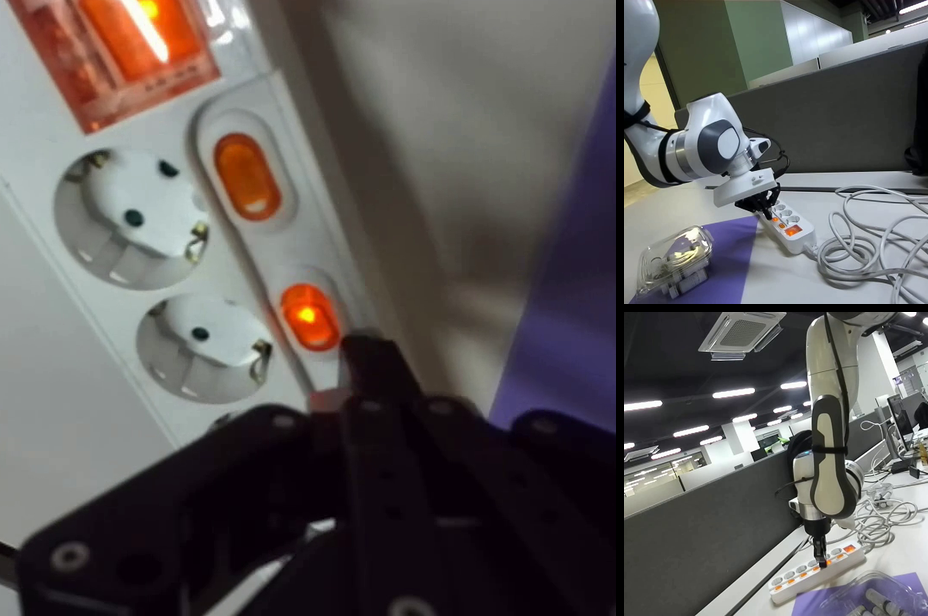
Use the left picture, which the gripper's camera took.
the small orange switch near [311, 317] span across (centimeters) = 1.3
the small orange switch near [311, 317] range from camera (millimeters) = 169
